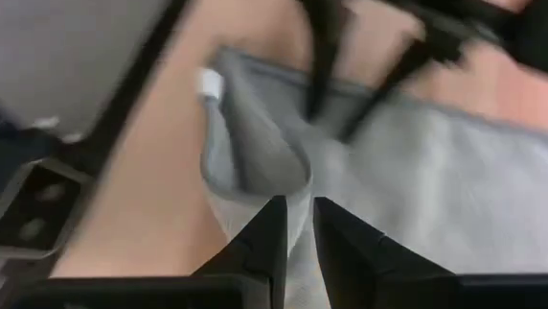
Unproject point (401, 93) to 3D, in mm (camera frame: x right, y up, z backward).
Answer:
(89, 42, -214)

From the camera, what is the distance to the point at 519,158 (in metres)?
0.209

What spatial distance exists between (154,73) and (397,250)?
19.1 centimetres

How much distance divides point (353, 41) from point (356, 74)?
0.090 ft

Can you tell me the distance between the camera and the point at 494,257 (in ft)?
0.603

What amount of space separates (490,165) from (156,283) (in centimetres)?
23.3

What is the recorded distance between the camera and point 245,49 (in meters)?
0.217

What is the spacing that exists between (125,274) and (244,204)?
3.05 inches

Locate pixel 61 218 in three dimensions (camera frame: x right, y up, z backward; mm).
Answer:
(-105, -32, -154)

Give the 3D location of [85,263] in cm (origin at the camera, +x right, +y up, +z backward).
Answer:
(-10.0, -5.8, -16.5)

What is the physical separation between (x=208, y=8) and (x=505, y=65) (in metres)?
0.221

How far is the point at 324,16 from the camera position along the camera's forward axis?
164 millimetres

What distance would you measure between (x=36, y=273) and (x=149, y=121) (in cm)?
10.0

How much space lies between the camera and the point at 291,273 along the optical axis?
16.5 cm

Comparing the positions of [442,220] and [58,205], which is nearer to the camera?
[58,205]

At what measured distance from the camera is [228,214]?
0.498 feet

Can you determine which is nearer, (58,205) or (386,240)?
(386,240)

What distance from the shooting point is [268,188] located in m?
0.160

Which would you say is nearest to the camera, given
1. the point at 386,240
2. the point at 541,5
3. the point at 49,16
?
the point at 386,240

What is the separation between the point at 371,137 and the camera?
0.199 metres

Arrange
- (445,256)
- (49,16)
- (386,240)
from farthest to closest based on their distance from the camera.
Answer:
(49,16)
(445,256)
(386,240)

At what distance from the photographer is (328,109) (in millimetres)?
205

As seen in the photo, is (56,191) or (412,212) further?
(412,212)
